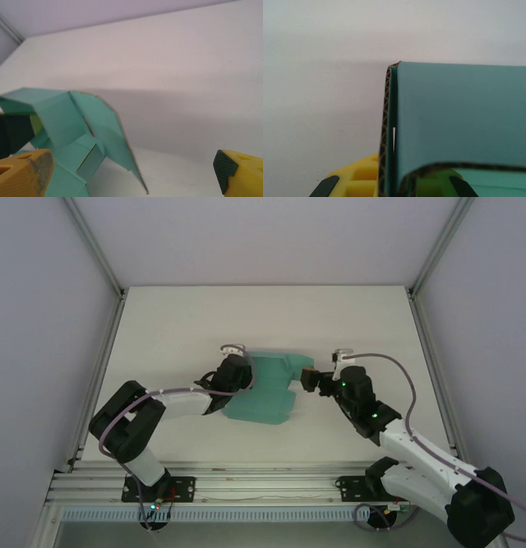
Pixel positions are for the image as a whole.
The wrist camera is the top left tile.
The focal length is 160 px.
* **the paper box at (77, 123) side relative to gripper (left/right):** Left.
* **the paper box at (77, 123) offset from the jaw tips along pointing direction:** 83 millimeters.
